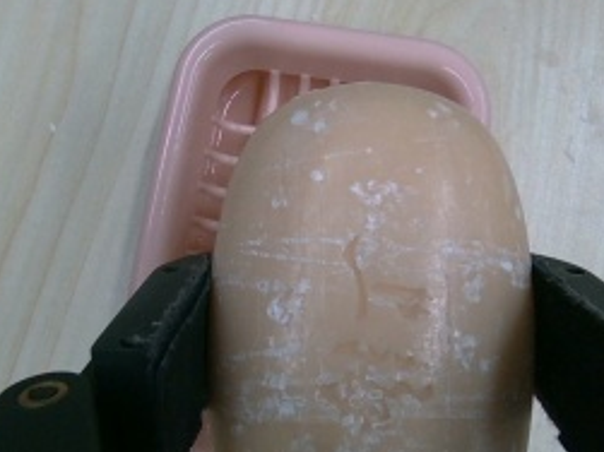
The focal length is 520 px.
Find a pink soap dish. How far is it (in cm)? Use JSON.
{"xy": [258, 58], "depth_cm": 14.2}
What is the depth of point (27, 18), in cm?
17.5
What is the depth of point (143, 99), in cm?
17.1
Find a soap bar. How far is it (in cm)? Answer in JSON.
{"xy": [371, 306], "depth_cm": 7.5}
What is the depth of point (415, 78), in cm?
14.2
